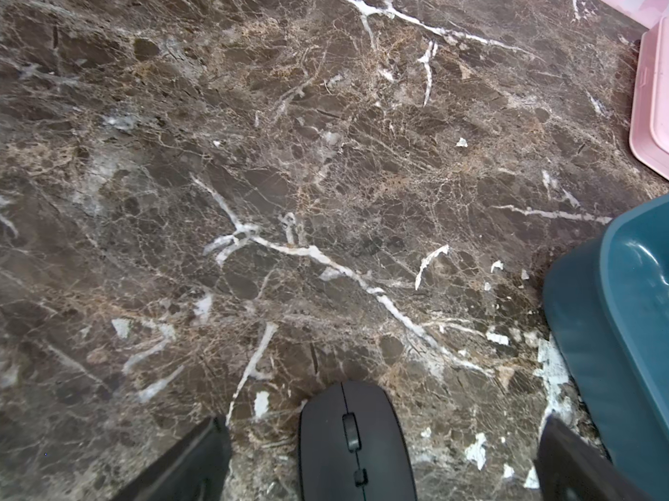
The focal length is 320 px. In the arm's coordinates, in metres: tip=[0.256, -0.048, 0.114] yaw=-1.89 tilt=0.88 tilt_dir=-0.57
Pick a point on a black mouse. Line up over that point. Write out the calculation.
Black mouse: pixel (359, 463)
Where the gripper would land: (334, 412)
Gap right in the image ≈ 0.013 m
Gap up in the image ≈ -0.022 m
Image right, in the arm's axes = (cos(yaw), sin(yaw)) = (cos(-1.89), sin(-1.89)) = (-0.314, -0.949)
Image up, in the arm's axes = (-sin(yaw), cos(yaw)) = (0.949, -0.314)
Move = gap right × image right + gap up × image up = 0.013 × (-0.314, -0.949) + (-0.022) × (0.949, -0.314) = (-0.025, -0.005) m
Goal = tip + move = (0.256, -0.048) + (-0.025, -0.005) = (0.231, -0.053) m
Distance to move = √((-0.025)² + (-0.005)²) = 0.025 m
Already lined up (within 0.02 m)? 0.025 ≥ 0.02, so no
